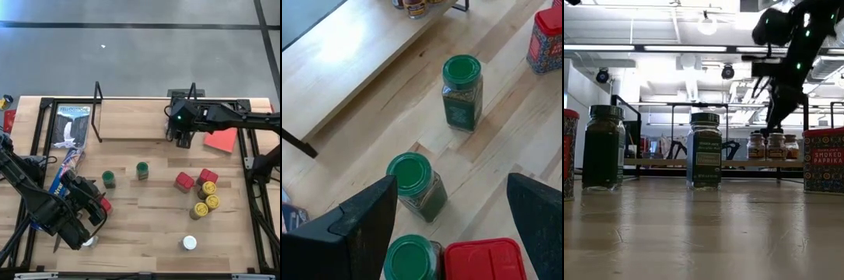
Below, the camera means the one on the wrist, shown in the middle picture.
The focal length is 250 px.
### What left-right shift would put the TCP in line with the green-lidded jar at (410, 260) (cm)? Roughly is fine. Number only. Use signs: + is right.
-2

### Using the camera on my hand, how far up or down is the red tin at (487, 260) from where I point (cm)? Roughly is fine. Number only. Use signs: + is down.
11

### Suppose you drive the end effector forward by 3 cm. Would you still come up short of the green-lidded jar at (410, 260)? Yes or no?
Yes

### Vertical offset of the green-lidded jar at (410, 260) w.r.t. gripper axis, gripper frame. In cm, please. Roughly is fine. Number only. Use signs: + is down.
10

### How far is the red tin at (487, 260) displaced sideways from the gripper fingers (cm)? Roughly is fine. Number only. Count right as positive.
4

